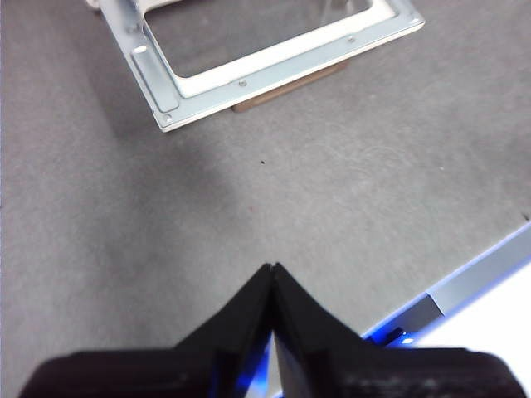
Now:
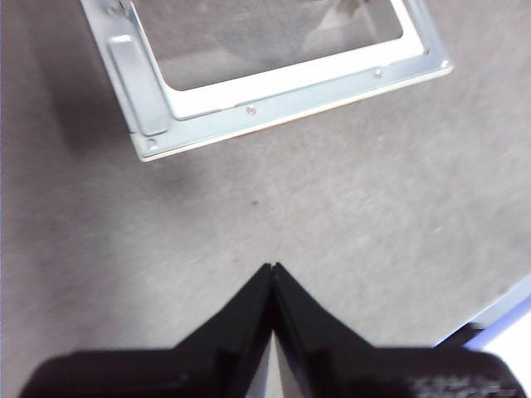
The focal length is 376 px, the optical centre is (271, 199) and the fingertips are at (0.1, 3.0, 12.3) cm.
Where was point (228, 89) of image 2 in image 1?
[223, 71]
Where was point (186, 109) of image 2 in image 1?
[191, 90]
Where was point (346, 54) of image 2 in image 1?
[321, 29]
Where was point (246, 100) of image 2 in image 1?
[238, 77]
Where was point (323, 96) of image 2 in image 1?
[304, 64]
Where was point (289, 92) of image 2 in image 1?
[273, 65]
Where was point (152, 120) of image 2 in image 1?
[166, 101]
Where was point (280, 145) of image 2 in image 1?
[279, 114]
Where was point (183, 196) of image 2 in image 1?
[203, 162]
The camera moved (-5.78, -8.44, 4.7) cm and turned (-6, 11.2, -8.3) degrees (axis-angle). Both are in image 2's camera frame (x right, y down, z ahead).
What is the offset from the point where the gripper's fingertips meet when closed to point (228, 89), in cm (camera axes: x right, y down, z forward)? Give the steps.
Same point in image 1: (223, 71)
Lens distortion: small
With the camera's turn undone = (223, 71) rotated by (6, -11.2, 8.3) degrees = (166, 7)
Shift in y = 7 - 89 = -82 px
Pixels from centre = 7 - 199 = -192 px
Depth = (focal length * move down - pixels from centre * move ahead) / shift = (376 * (-8.44) - (-192) * 4.7) / (-82) = (-3173.44 - (-902.4)) / (-82) = -2271.04 / (-82) = 27.7 cm
Right of the camera = (x - centre x) * depth / focal length = (228 - 271) * 27.7 / 376 = -3.2 cm
Down from the camera = (y - centre y) * depth / focal length = (89 - 199) * 27.7 / 376 = -8.1 cm
From the fingertips = (right, down, depth) - fingertips = (-3.2, -8.1, 27.7) - (0.1, 3.0, 12.3) = (-3.3, -11.1, 15.4) cm
Would closing now pinch that exact spot? no
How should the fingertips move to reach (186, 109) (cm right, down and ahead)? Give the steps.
Same point in image 1: (191, 90)
Lens distortion: small
With the camera's turn undone = (191, 90) rotated by (6, -11.2, 8.3) degrees = (127, 20)
Shift in y = 20 - 109 = -89 px
Pixels from centre = 20 - 199 = -179 px
Depth = (focal length * move down - pixels from centre * move ahead) / shift = (376 * (-8.44) - (-179) * 4.7) / (-89) = (-3173.44 - (-841.3)) / (-89) = -2332.14 / (-89) = 26.2 cm
Right of the camera = (x - centre x) * depth / focal length = (186 - 271) * 26.2 / 376 = -5.9 cm
Down from the camera = (y - centre y) * depth / focal length = (109 - 199) * 26.2 / 376 = -6.3 cm
From the fingertips = (right, down, depth) - fingertips = (-5.9, -6.3, 26.2) - (0.1, 3.0, 12.3) = (-6.0, -9.3, 13.9) cm
Would closing now pinch that exact spot? no
